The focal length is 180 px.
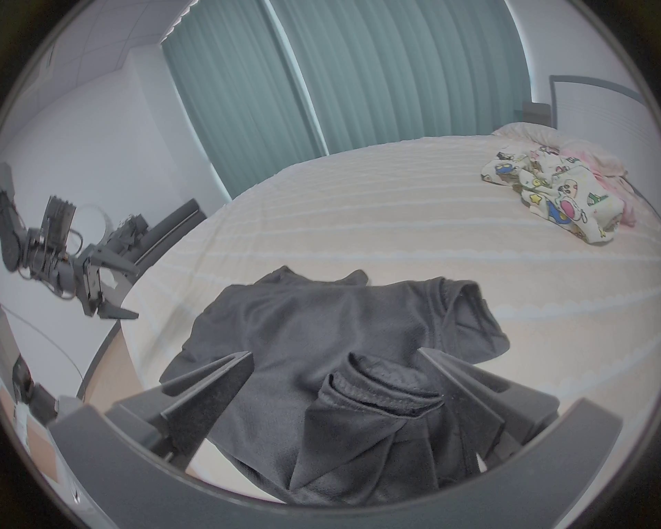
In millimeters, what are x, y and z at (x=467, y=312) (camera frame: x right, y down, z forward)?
(110, 37, 118)

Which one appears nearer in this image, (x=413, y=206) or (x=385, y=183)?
(x=413, y=206)

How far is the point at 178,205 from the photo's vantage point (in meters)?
1.699

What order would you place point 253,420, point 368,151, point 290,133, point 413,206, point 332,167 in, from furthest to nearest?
point 290,133
point 368,151
point 332,167
point 413,206
point 253,420

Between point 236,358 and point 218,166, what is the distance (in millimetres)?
2637

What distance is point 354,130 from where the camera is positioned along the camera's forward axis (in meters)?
1.241

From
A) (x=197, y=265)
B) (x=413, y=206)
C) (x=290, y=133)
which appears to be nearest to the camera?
(x=413, y=206)

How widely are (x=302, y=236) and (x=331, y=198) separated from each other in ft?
0.559

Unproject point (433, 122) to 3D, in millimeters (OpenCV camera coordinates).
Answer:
(779, -1067, 992)

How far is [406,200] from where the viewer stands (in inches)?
12.65

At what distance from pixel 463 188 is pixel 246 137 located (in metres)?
2.060

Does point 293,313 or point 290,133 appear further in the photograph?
point 290,133

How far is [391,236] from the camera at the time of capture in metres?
0.253

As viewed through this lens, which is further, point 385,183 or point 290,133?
point 290,133

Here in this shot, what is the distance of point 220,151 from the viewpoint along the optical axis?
1.713 meters

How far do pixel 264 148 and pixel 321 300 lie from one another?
1999mm

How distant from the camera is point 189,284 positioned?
335 millimetres

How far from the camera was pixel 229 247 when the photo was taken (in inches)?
16.14

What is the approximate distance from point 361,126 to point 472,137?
0.851 m

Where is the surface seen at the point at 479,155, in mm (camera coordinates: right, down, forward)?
(506, -370, 432)

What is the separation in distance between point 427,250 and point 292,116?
1740mm

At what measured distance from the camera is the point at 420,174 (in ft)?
1.341

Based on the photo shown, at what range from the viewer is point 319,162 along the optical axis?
102.7 centimetres
